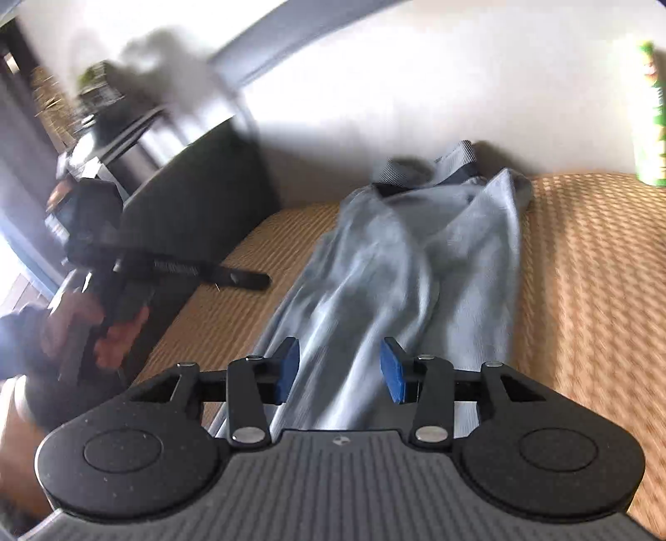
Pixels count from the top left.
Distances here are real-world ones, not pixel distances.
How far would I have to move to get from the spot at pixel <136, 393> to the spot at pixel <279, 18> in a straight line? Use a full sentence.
The actual distance between the spot at pixel <136, 393> and the spot at pixel <279, 18> is close to 0.621 m.
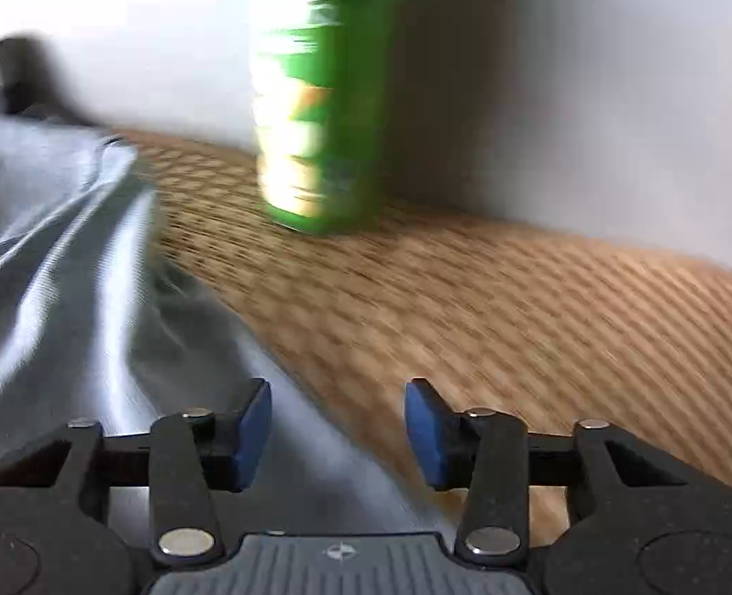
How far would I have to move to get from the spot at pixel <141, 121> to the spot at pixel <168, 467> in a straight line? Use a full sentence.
The actual distance between the spot at pixel <141, 121> and the spot at pixel <168, 467> is close to 0.336 m.
